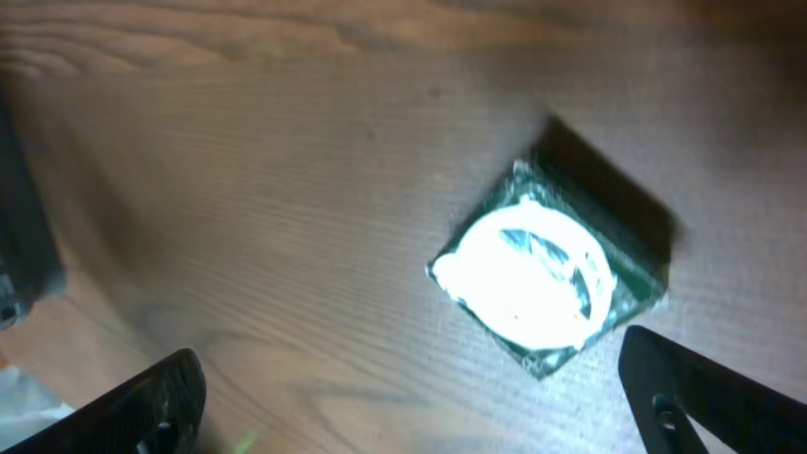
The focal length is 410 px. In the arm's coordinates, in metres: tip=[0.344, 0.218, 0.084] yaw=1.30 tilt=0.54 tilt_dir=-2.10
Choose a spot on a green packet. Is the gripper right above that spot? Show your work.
Green packet: pixel (545, 269)
Spot straight below the gripper: (490, 276)
Gap right in the image ≈ 0.019 m
Gap up in the image ≈ 0.007 m
Image right, in the arm's axes = (cos(yaw), sin(yaw)) = (cos(1.30), sin(1.30)) = (0.267, 0.964)
Image up, in the arm's axes = (-sin(yaw), cos(yaw)) = (-0.964, 0.267)
Move = gap right × image right + gap up × image up = 0.019 × (0.267, 0.964) + 0.007 × (-0.964, 0.267) = (-0.002, 0.020) m
Target = tip + move = (0.344, 0.218) + (-0.002, 0.020) = (0.342, 0.238) m
Distance to move = √((-0.002)² + 0.020²) = 0.02010 m
Lined up (within 0.02 m)? 0.02010 ≥ 0.02, so no
